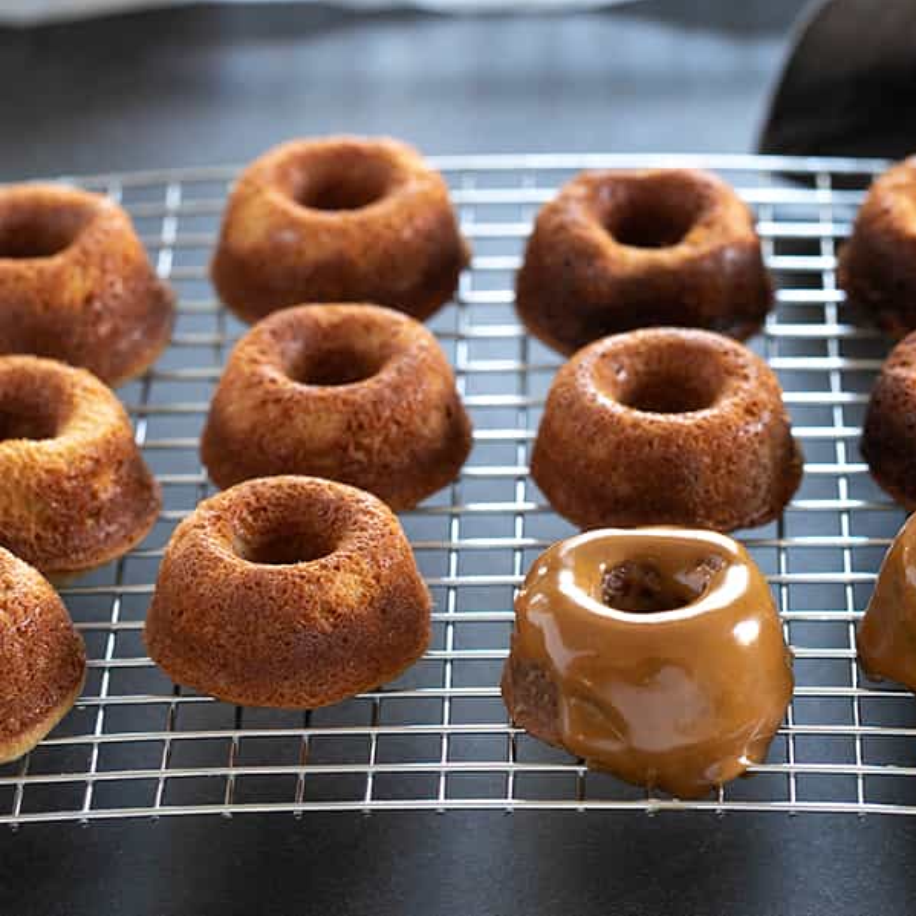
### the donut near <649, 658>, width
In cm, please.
Around 6.1 cm

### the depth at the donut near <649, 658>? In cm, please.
Around 74.3 cm

